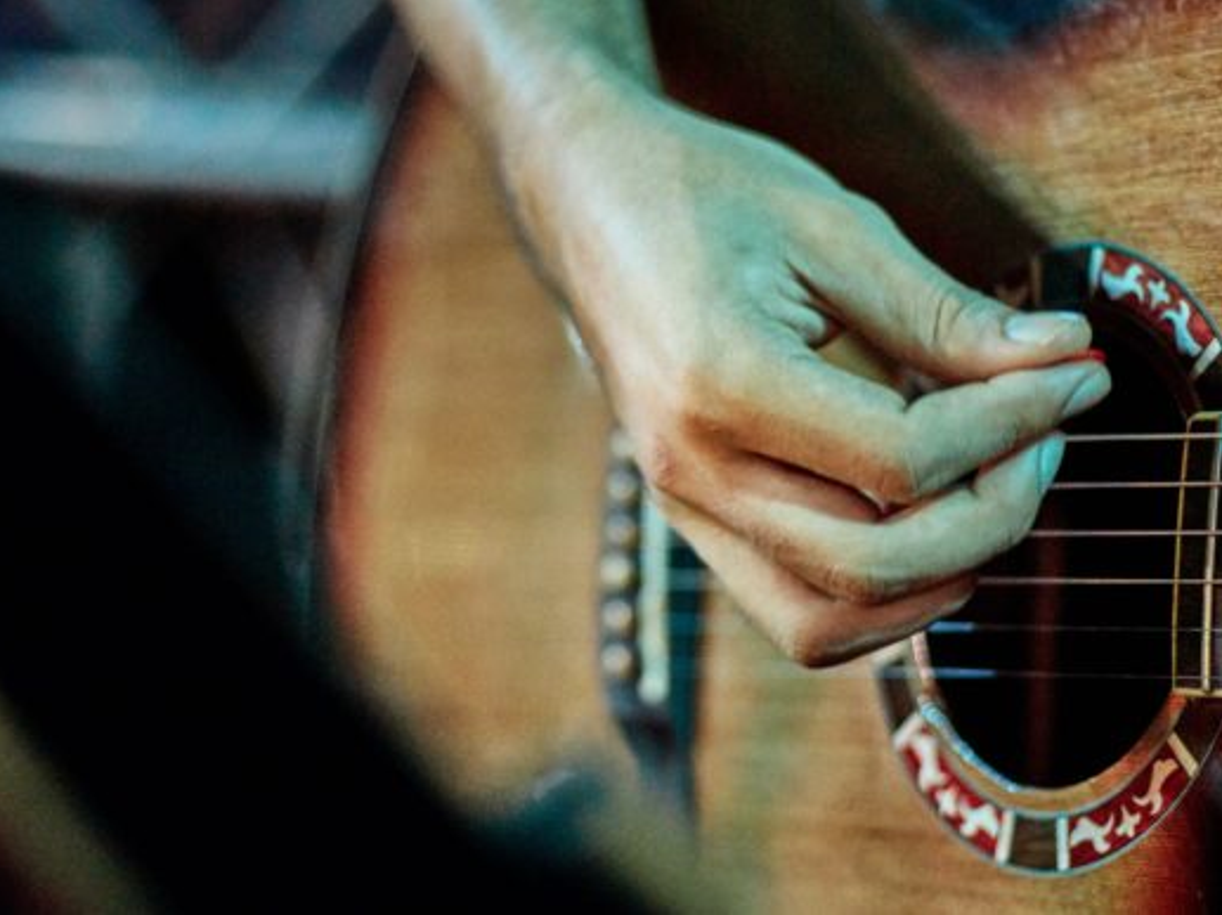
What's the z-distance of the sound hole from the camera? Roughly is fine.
0.62 m

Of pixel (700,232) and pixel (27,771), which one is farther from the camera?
pixel (27,771)

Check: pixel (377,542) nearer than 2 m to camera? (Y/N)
Y

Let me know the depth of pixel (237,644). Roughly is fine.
0.82 m

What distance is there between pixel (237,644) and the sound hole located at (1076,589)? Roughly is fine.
0.29 m

